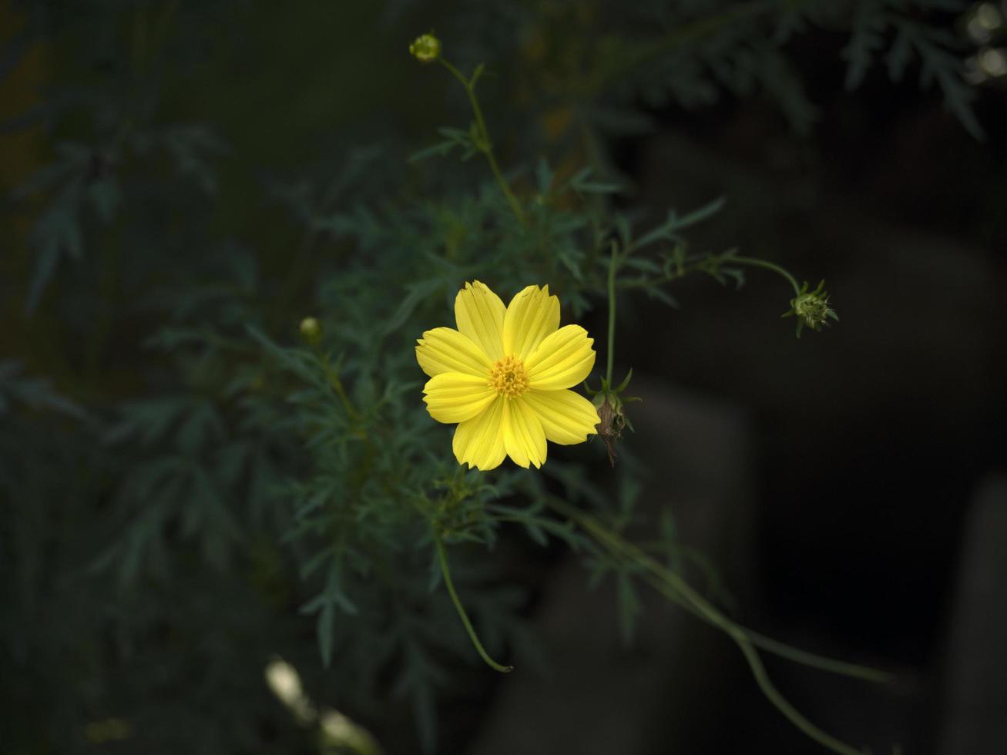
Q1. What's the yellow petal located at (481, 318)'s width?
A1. 0.6 inches

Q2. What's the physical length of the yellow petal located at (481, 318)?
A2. 0.9 inches

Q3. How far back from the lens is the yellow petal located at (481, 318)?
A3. 17.3 inches

